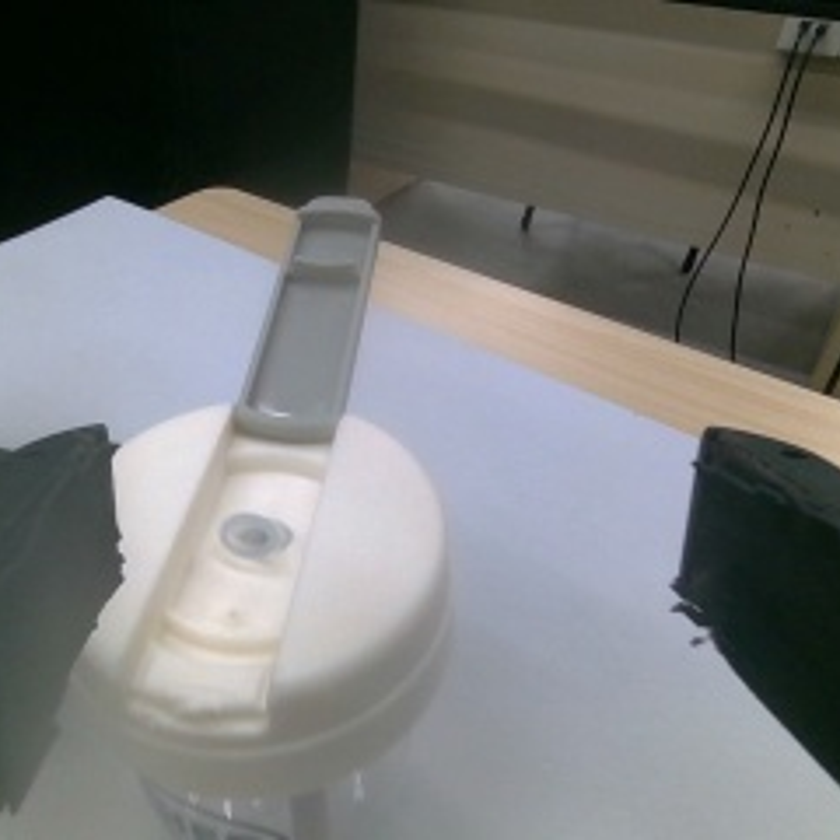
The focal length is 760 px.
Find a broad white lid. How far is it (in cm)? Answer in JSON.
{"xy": [257, 673], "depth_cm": 12.9}
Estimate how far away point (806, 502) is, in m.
0.075
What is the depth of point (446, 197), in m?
2.115
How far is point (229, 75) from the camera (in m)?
1.050
